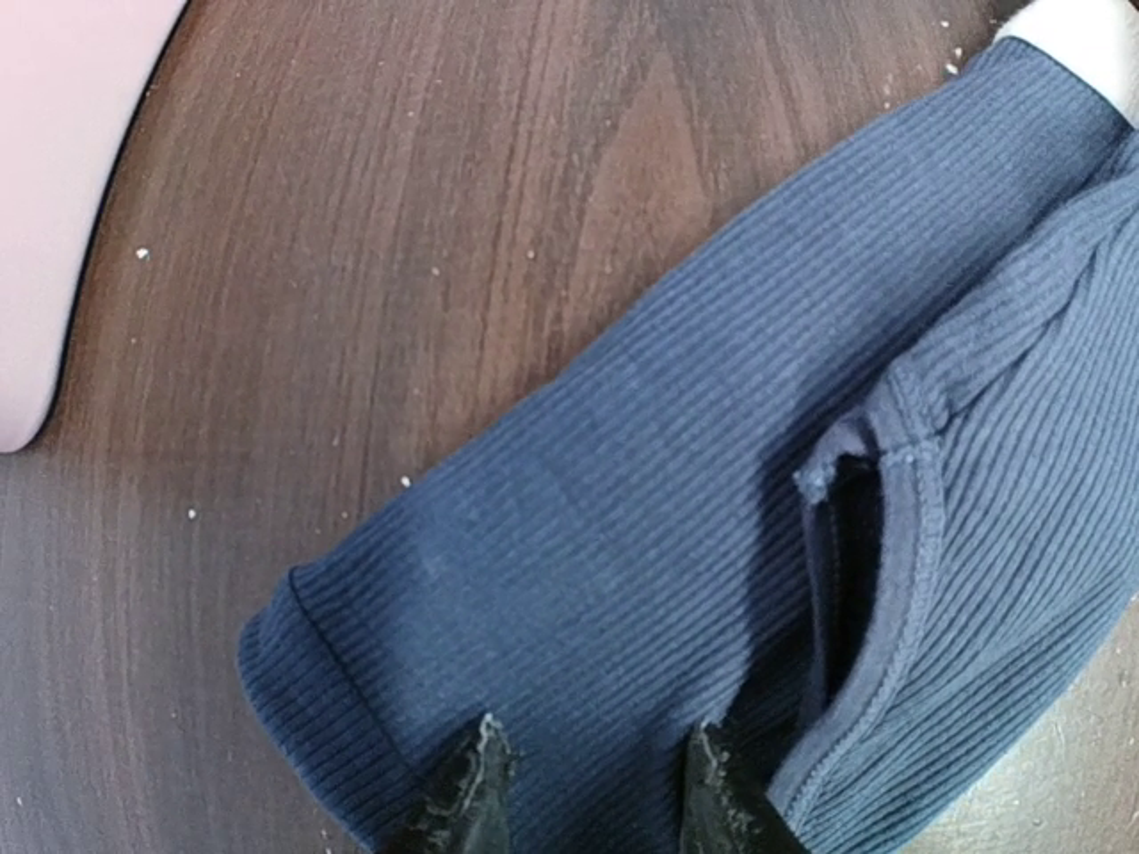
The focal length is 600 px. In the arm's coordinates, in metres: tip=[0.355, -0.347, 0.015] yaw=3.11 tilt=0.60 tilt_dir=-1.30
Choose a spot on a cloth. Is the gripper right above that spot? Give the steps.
Cloth: pixel (591, 579)
Spot straight below the gripper: (591, 756)
Error right in the image ≈ 0.001 m
Error up in the image ≈ 0.031 m
Image right, in the arm's axes = (cos(yaw), sin(yaw)) = (cos(3.11), sin(3.11)) = (-1.000, 0.032)
Image up, in the arm's axes = (-sin(yaw), cos(yaw)) = (-0.032, -1.000)
Move = error right × image right + error up × image up = 0.001 × (-1.000, 0.032) + 0.031 × (-0.032, -1.000) = (-0.002, -0.031) m
New position = tip + move = (0.355, -0.347) + (-0.002, -0.031) = (0.353, -0.378) m
Distance to move = √((-0.002)² + (-0.031)²) = 0.031 m
Lined up (within 0.02 m)? 0.031 ≥ 0.02, so no
